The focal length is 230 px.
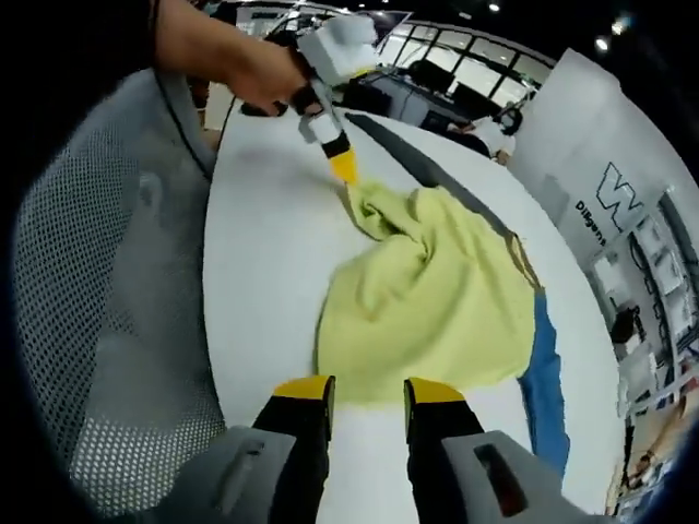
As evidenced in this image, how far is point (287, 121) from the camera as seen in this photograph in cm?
36.1

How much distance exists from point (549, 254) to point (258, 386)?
0.720 m

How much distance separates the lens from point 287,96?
0.571 feet

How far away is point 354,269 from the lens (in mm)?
211

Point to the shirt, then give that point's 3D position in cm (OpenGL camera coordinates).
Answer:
[437,295], at (7.7, -2.3, -23.3)

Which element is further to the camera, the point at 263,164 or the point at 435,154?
the point at 435,154

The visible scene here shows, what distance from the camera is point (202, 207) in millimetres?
199

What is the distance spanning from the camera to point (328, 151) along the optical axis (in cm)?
21.6

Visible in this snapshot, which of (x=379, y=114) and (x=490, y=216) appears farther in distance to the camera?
(x=379, y=114)

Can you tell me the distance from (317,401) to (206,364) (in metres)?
0.107

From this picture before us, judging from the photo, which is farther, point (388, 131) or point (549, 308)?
point (388, 131)

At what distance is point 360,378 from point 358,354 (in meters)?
0.019

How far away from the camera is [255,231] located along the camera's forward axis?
0.201m

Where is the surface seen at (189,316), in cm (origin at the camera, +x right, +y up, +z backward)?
(-13.5, -3.3, -13.9)

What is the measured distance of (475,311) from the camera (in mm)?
239

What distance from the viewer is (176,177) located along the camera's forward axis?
0.165 metres

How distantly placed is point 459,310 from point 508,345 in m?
0.091

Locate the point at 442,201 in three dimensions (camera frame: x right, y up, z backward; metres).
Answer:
(0.113, 0.104, -0.307)
